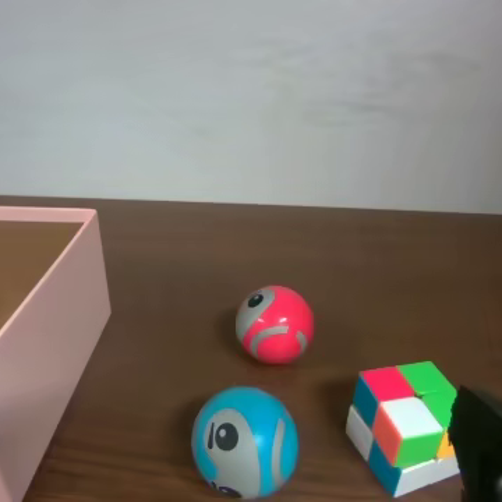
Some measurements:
### To slide the colour cube at [403, 398] to the nearest side edge of the photo, which way should it move, right or left?
right

### To move the colour cube at [403, 398] to the centre of the picture, should it be slid left or right?
left

